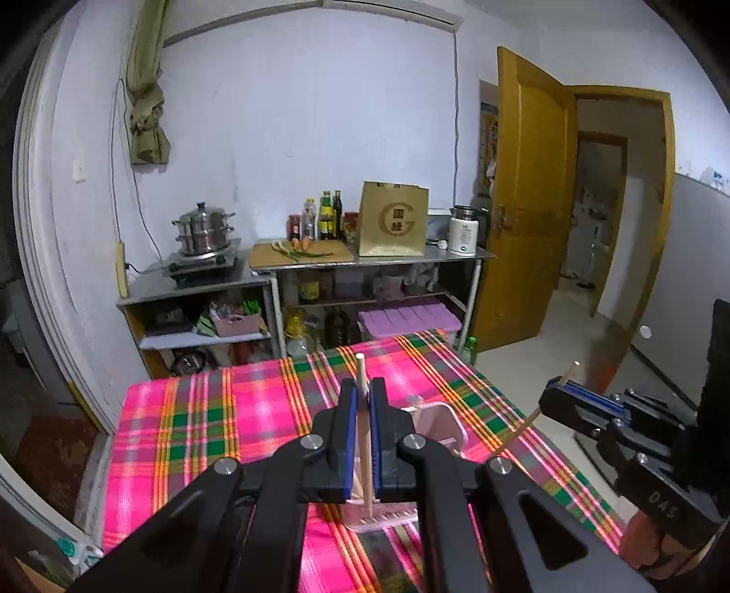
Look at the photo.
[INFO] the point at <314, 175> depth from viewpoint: 53 inches
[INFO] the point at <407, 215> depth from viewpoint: 44 inches
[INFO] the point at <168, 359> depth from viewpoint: 49 inches
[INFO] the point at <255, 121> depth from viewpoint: 44 inches
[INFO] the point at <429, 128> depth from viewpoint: 53 inches
